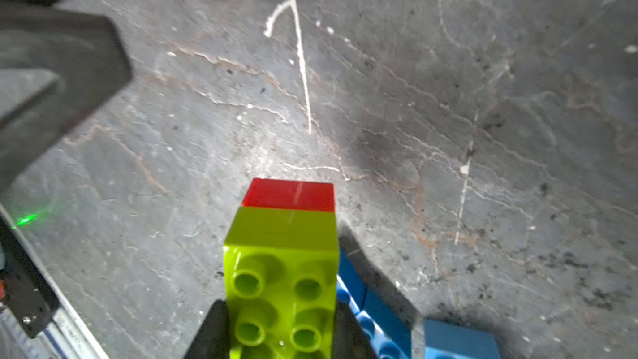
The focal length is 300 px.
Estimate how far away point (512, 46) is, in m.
0.126
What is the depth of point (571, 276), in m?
0.134
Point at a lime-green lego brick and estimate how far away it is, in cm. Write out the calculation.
Location: (282, 257)
Edge pixels: (229, 309), (334, 309)
Span in the image = 334 - 229 = 105 px
True span ≈ 3.0 cm
Depth = focal length · true span / span in the image = 300 · 3.0 / 105 = 8.6 cm
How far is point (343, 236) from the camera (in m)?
0.171
